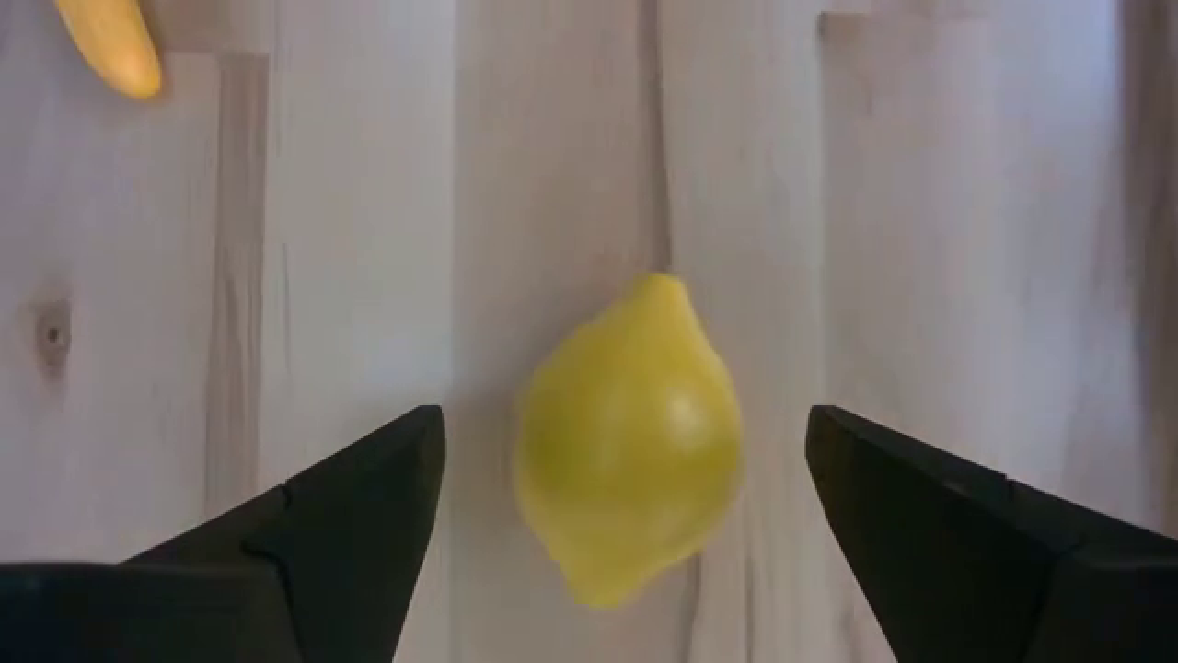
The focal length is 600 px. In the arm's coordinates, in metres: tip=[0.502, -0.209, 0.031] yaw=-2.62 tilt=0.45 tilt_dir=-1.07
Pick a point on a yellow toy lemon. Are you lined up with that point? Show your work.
Yellow toy lemon: at (628, 439)
Where the gripper would land: (641, 433)
Error right in the picture ≈ -0.003 m
Error up in the picture ≈ -0.001 m
Picture right, in the arm's axes = (cos(yaw), sin(yaw)) = (cos(-2.62), sin(-2.62)) = (-0.867, -0.498)
Picture up, in the arm's axes = (-sin(yaw), cos(yaw)) = (0.498, -0.867)
Move = error right × picture right + error up × picture up = -0.003 × (-0.867, -0.498) + (-0.001) × (0.498, -0.867) = (0.002, 0.002) m
Goal = tip + move = (0.502, -0.209) + (0.002, 0.002) = (0.504, -0.207) m
Distance to move = √(0.002² + 0.002²) = 0.003 m
Lined up (within 0.02 m)? 0.003 < 0.02, so yes
